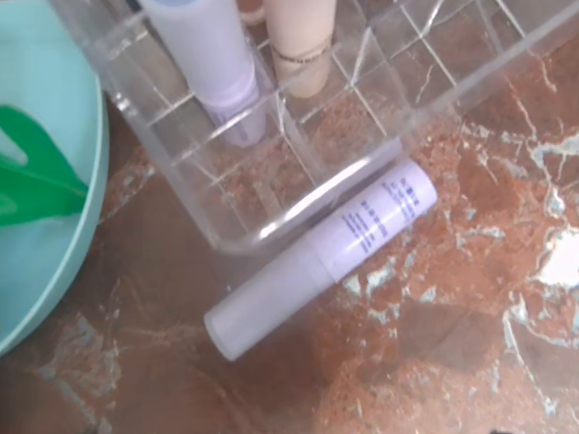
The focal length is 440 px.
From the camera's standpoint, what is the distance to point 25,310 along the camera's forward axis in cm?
14.5

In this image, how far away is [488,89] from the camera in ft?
0.501

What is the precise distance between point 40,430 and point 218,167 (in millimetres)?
102

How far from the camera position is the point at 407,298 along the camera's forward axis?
148 millimetres

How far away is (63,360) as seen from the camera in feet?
0.492

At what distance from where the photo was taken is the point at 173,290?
15.1cm

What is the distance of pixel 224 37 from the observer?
0.084 meters

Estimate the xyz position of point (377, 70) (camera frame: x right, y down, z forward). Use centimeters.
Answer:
(3.1, -4.8, 15.2)

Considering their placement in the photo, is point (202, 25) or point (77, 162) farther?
point (77, 162)

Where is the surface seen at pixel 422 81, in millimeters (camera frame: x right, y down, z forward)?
(46, -44, 152)

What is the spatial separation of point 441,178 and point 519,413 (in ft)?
0.249

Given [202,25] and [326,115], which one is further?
[326,115]

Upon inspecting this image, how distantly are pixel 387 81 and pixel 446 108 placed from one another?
0.072ft

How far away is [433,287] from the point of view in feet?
0.485

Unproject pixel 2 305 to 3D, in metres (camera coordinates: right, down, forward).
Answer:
(-0.096, 0.028, 0.147)

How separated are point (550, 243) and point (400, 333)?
2.29 inches

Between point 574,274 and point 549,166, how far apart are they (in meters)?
0.035

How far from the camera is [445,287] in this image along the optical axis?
14.8 centimetres

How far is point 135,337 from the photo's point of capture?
0.150m

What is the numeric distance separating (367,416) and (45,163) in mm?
127
